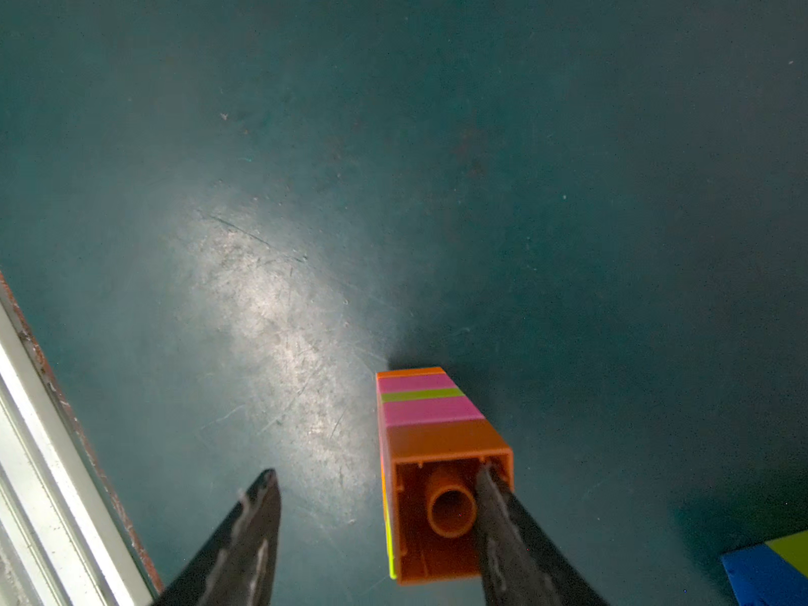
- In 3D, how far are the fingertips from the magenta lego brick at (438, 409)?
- About 0.038 meters.
